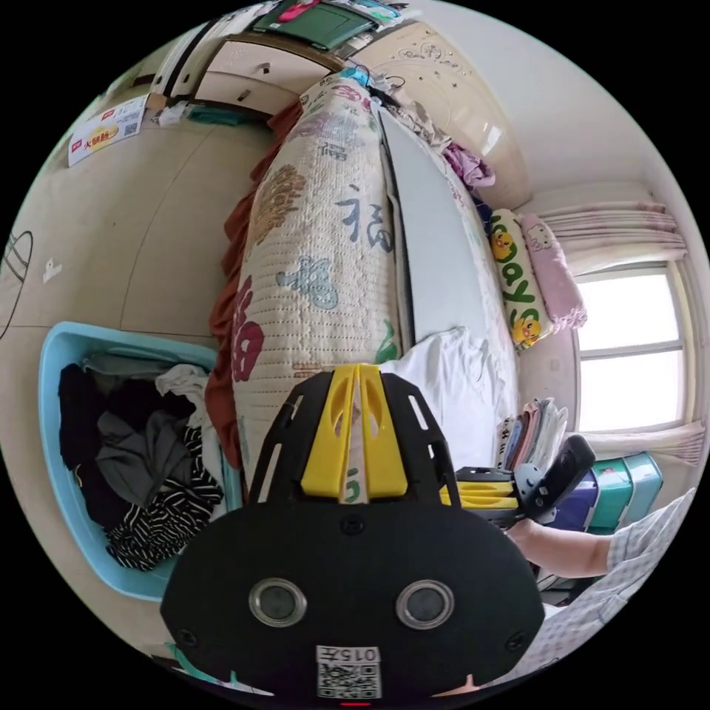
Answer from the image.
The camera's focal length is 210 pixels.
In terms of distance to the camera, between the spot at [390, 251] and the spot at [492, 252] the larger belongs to the spot at [492, 252].
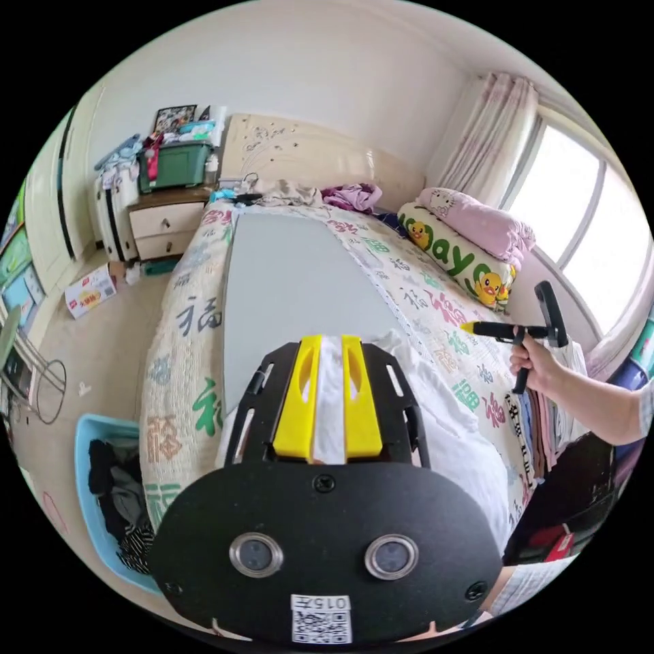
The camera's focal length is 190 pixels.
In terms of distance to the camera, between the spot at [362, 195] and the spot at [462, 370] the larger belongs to the spot at [362, 195].
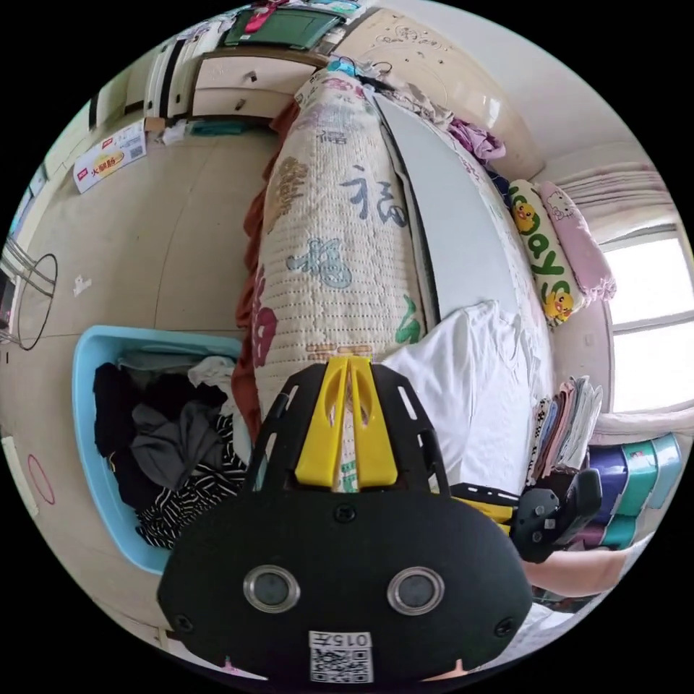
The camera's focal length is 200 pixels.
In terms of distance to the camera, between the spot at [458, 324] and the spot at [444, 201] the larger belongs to the spot at [444, 201].
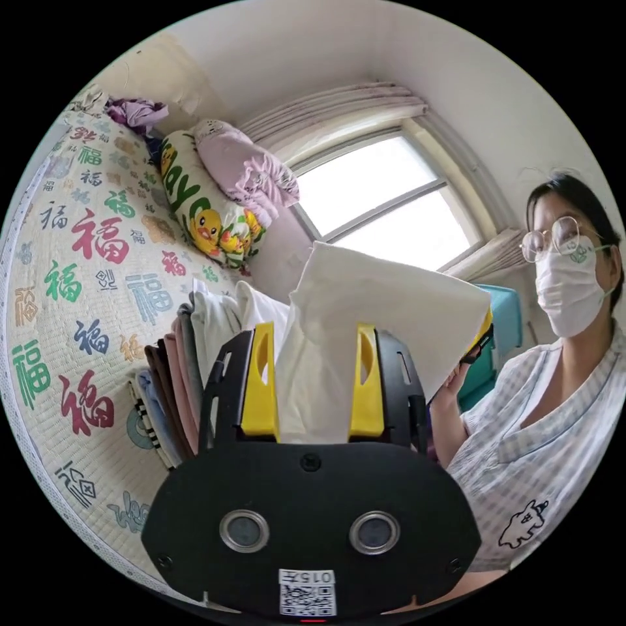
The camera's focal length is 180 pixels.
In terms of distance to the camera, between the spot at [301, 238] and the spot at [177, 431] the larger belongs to the spot at [301, 238].
